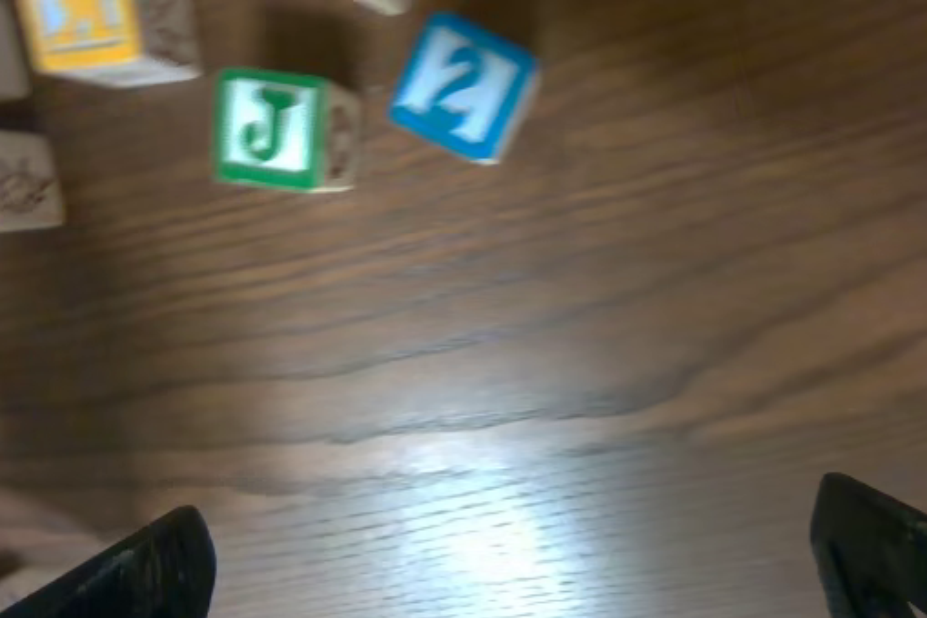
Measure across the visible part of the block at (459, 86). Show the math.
Physical size ≈ 3.2 cm
Endpoints: (411, 63), (522, 117)
Apparent size = √((522 − 411)² + (117 − 63)²) = 123 px
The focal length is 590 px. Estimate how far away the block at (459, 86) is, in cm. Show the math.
Distance from the camera = focal length × physical size ÷ apparent size = 590 × 3.2 ÷ 123 = 15.3 cm
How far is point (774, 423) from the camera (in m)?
0.200
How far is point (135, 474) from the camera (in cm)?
22.5
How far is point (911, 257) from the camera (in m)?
0.184
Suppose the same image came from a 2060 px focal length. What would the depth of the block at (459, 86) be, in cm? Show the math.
Distance from the camera = focal length × physical size ÷ apparent size = 2060 × 3.2 ÷ 123 = 53.6 cm
